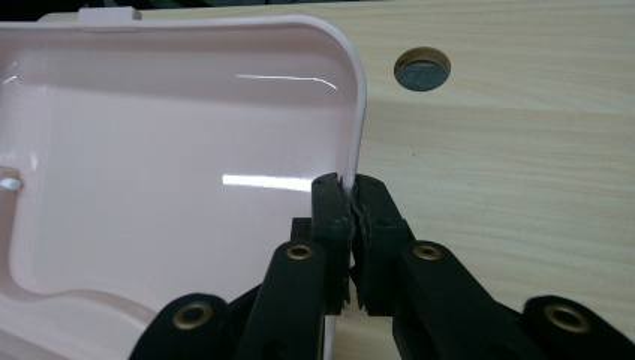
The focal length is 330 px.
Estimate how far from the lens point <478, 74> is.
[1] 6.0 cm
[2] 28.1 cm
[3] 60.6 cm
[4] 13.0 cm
[2]
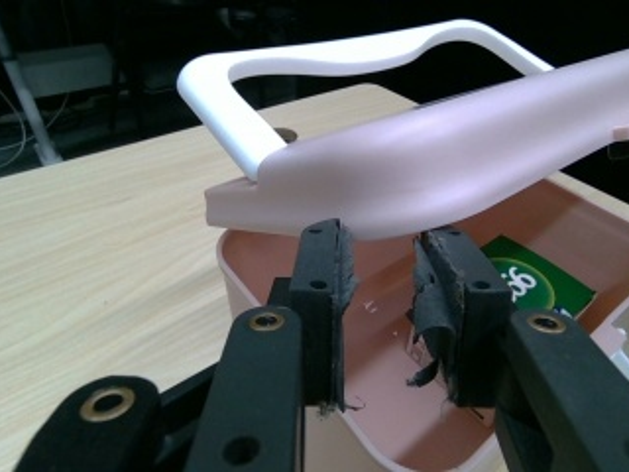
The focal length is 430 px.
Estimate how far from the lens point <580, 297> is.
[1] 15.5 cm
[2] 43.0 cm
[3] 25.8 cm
[3]
